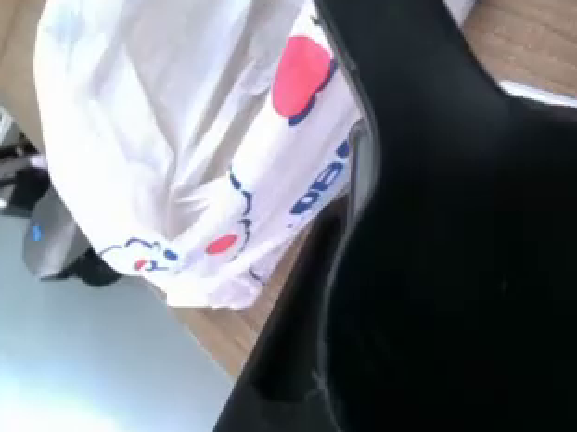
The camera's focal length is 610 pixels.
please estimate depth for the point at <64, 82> It's roughly 37.6 cm from the lens.
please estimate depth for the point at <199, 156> It's roughly 37.2 cm from the lens.
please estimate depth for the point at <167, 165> It's roughly 37.3 cm from the lens.
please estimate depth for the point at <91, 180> It's roughly 32.9 cm from the lens.
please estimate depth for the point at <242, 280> It's roughly 29.7 cm from the lens.
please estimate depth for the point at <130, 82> It's roughly 38.9 cm from the lens.
